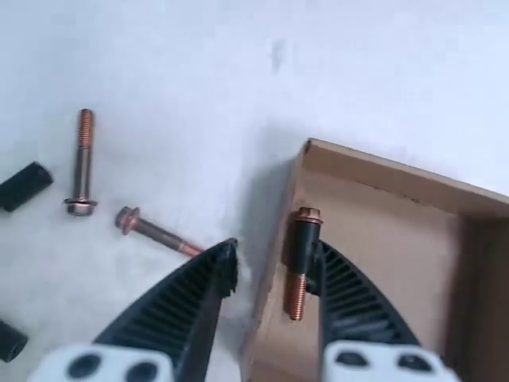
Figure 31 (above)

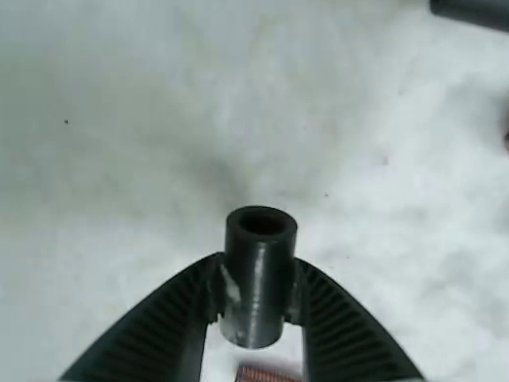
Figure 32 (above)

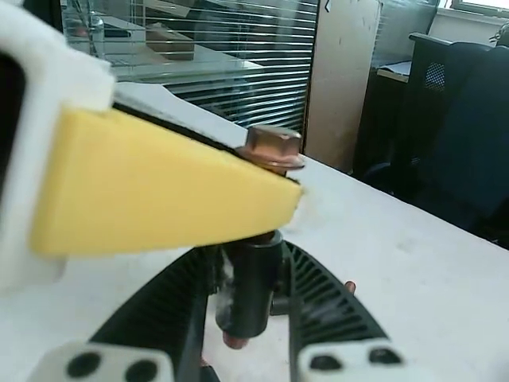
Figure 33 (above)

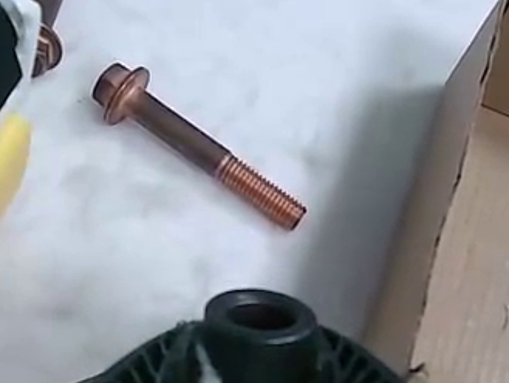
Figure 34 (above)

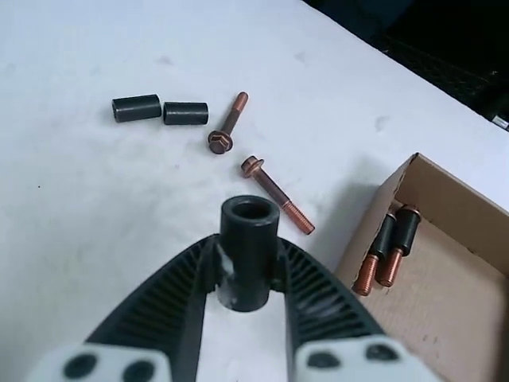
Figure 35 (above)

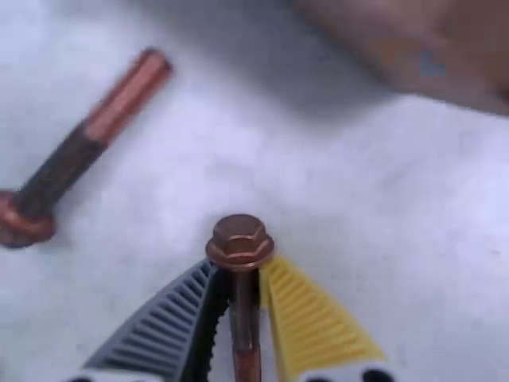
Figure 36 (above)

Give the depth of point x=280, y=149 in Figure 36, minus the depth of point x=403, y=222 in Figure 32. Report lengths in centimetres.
-2.1
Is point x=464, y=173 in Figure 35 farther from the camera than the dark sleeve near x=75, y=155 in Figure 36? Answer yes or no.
Yes.
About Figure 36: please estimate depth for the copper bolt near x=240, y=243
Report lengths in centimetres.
9.9
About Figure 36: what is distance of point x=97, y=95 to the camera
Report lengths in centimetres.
9.8
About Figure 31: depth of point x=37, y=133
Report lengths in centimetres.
24.5
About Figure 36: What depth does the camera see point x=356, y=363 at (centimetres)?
7.7
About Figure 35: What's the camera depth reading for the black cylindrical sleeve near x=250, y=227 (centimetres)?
11.4
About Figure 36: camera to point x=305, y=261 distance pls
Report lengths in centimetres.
11.6
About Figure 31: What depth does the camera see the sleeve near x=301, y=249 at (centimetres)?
23.1
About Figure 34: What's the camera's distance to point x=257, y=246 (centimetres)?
20.6
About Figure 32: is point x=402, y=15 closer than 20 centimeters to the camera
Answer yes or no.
Yes.
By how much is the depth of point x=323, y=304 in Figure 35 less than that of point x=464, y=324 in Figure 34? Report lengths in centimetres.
10.7
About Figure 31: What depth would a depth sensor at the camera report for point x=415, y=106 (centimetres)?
26.6
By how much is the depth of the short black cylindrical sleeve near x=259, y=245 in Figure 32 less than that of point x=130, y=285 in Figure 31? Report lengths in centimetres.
13.5
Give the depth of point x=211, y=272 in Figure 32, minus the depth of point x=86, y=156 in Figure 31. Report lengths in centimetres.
-12.0
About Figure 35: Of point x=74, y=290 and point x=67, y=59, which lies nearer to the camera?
point x=74, y=290
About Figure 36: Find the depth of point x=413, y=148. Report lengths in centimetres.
10.2
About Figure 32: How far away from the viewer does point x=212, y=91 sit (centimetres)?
11.2
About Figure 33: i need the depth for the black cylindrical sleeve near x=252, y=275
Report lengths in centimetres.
11.7
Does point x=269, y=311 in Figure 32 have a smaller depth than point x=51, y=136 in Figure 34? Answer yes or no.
Yes.
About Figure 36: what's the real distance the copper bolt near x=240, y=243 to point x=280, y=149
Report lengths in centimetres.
2.9
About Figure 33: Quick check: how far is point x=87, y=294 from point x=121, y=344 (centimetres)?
21.3
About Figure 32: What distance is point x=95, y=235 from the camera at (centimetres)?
13.6
